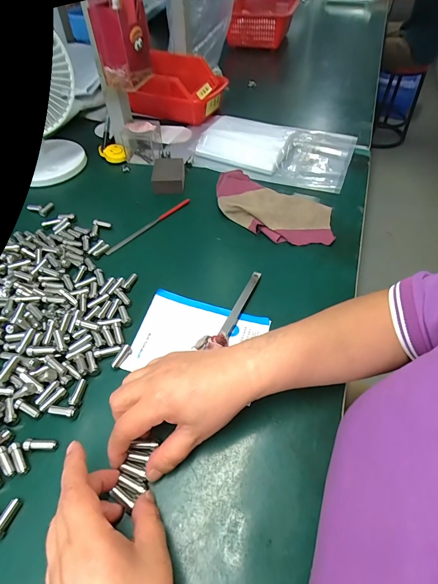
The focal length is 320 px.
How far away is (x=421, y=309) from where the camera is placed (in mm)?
285

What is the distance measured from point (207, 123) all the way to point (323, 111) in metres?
0.272

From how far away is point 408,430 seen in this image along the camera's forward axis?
0.696 ft

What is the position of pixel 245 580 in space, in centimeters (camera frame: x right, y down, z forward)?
(1.9, 20.6, 23.2)

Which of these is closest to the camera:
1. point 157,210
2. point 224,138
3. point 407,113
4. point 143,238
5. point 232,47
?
point 143,238

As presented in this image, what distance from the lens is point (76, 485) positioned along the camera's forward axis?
21.6 centimetres

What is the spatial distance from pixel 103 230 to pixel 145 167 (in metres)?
0.176

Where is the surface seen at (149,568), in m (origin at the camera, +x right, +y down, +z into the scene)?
(-0.043, 0.170, 0.200)

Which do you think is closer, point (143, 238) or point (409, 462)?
point (409, 462)

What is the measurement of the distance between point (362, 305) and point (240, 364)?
0.143m

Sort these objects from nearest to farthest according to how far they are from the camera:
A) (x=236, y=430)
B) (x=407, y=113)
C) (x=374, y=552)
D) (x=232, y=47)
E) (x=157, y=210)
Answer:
(x=374, y=552) → (x=236, y=430) → (x=157, y=210) → (x=232, y=47) → (x=407, y=113)

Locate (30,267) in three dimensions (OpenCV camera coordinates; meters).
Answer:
(-0.240, -0.031, 0.413)

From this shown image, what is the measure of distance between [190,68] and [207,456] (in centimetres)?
79.5

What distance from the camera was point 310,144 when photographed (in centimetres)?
59.8

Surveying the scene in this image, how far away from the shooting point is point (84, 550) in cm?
19.2

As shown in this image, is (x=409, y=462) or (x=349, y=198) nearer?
(x=409, y=462)

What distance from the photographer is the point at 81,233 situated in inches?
18.39

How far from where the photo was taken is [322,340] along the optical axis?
29.4 centimetres

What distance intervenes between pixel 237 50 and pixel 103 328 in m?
1.197

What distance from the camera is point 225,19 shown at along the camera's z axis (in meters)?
0.840

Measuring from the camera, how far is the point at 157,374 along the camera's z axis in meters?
0.269

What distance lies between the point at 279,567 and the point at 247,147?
562 mm

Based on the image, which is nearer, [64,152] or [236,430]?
[236,430]
